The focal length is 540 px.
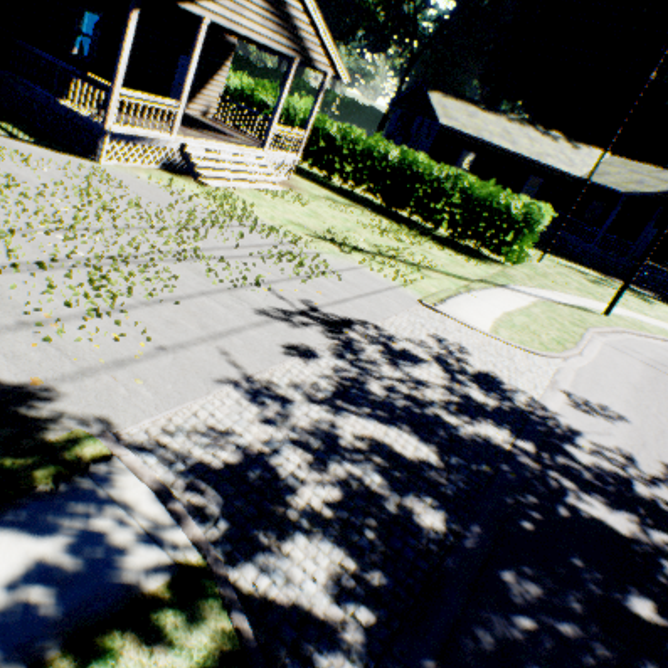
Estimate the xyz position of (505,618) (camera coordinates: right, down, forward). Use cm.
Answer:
(159, 271, 568)

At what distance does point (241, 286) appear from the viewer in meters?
10.2

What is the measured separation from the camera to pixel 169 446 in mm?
5600

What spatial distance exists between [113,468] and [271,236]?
10006 mm

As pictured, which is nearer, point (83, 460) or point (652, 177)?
point (83, 460)

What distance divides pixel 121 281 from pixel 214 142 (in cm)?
1072

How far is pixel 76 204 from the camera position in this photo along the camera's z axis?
1057 centimetres

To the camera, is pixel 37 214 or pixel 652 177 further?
pixel 652 177

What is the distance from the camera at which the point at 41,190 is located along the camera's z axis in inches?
408

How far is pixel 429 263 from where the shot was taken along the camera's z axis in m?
18.6

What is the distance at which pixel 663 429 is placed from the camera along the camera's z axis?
1271 cm

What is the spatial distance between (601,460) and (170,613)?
321 inches

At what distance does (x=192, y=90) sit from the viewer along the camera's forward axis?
2171cm

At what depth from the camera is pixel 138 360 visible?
6.73 metres

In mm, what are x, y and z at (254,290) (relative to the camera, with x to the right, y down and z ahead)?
(-1578, -870, 10306)

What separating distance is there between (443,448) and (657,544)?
3.09 metres

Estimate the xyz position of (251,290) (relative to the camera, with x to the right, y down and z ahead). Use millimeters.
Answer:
(-1645, -871, 10312)

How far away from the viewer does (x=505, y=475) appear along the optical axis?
8098mm

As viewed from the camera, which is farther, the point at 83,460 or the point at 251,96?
the point at 251,96

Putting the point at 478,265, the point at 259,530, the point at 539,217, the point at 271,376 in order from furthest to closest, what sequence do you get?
the point at 539,217 > the point at 478,265 > the point at 271,376 > the point at 259,530

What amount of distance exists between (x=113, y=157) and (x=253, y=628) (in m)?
13.5

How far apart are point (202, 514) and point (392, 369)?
527cm

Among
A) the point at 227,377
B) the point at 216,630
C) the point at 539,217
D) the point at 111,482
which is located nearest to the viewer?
the point at 216,630
